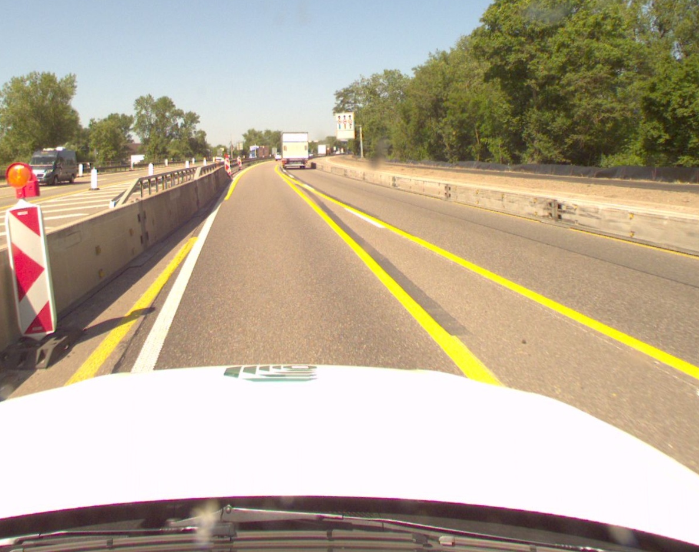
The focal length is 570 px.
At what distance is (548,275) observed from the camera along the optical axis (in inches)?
294

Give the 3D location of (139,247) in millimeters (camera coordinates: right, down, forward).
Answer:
(-3203, -399, 8435)

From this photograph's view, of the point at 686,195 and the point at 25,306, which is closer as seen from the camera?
the point at 25,306

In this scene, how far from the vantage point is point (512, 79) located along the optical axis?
3571cm

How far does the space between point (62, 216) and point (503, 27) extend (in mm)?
25415

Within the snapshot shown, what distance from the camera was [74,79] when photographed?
58688 millimetres

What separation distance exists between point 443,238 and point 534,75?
25.5 meters

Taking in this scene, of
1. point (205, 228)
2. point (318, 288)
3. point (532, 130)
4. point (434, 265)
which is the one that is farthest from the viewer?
point (532, 130)

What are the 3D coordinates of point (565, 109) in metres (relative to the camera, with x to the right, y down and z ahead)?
(13.26, -10.39, 36.75)

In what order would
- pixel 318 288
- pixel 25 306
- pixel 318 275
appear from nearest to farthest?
1. pixel 25 306
2. pixel 318 288
3. pixel 318 275

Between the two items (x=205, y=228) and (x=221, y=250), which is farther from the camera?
(x=205, y=228)

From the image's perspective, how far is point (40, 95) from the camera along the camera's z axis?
2150 inches

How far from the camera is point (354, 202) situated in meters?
17.8

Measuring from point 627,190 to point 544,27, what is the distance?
15016 millimetres

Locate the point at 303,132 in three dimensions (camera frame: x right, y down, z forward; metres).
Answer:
(-4.11, -12.35, 49.00)

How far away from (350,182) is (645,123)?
12975 millimetres

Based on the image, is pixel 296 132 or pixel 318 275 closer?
pixel 318 275

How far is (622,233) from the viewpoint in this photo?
33.3 feet

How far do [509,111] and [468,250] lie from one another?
2751cm

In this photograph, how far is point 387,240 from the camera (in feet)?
33.3

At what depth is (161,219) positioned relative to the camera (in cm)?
1000

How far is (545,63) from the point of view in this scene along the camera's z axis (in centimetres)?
2996

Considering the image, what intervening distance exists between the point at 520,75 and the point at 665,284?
31084 millimetres
